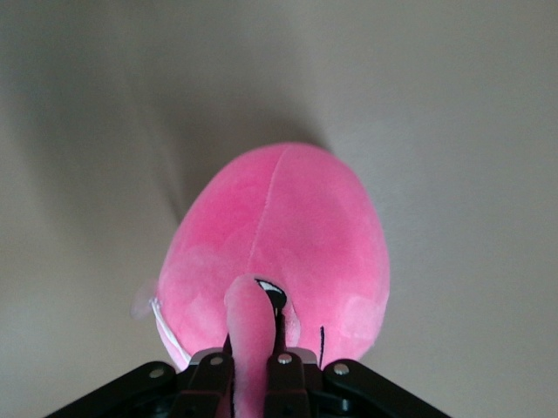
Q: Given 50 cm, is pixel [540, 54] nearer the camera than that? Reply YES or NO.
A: YES
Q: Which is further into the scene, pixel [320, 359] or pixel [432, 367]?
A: Pixel [432, 367], I'd say.
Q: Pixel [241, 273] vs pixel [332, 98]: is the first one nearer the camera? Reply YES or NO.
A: YES
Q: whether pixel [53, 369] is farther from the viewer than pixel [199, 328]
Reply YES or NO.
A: YES
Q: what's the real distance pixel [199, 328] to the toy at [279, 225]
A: Estimated: 6.6 cm.
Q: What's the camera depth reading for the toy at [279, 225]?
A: About 18.2 cm.
